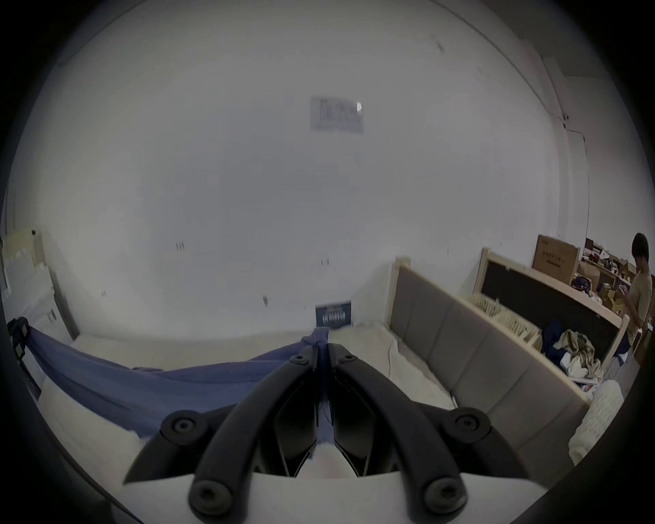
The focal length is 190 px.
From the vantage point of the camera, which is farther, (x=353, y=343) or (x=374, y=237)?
(x=374, y=237)

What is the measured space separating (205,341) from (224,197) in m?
0.673

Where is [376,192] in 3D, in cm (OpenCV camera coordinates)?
(20.9, -30.0, 78.2)

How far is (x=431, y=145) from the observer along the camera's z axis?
76.6 cm

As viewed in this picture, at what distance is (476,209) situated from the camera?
0.955 meters

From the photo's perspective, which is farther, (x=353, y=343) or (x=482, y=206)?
(x=482, y=206)

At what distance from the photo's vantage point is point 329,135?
2.176 feet

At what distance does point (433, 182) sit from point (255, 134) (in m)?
0.839

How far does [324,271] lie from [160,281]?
759 millimetres

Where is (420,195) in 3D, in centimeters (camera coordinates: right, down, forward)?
(45.0, -32.2, 83.7)

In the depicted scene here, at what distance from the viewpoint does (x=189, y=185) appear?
0.586 meters

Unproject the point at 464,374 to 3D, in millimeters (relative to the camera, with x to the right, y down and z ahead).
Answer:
(395, 323, 408)

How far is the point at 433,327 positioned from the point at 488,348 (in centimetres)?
22.7

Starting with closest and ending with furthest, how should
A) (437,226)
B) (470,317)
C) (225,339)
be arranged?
(470,317)
(225,339)
(437,226)

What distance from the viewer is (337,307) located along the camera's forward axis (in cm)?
90.6

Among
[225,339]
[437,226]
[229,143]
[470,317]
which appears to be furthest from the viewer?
[437,226]

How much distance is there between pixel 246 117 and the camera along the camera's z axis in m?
0.561

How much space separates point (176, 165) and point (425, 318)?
3.628 ft

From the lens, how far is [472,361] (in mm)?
391

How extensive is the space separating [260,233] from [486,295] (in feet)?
5.082

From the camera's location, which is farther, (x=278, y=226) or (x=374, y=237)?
(x=374, y=237)

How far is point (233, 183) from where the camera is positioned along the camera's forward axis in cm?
63.5

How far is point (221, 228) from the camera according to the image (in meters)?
0.672
